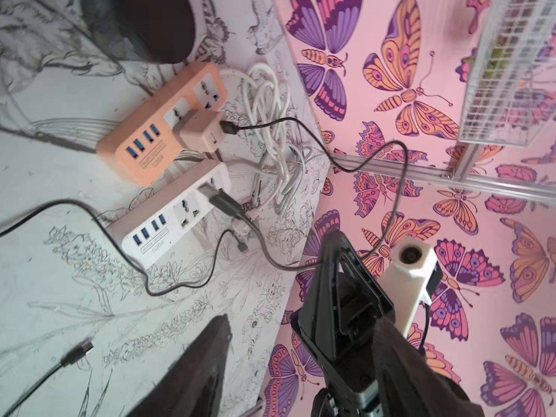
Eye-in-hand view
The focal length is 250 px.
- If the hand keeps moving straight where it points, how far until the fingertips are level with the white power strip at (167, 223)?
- Around 17.8 centimetres forward.
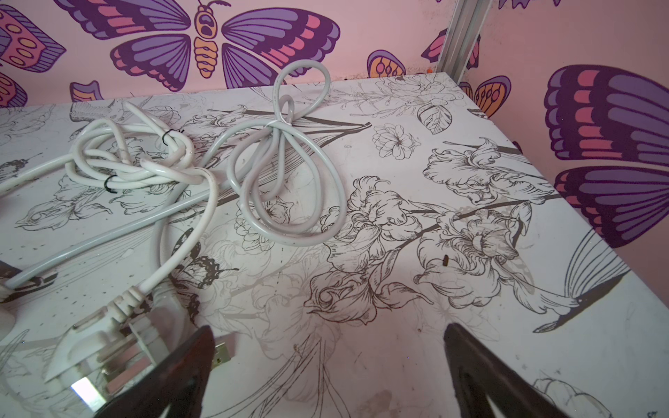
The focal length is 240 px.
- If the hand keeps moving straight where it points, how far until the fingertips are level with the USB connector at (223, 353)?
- Around 3.2 centimetres forward.
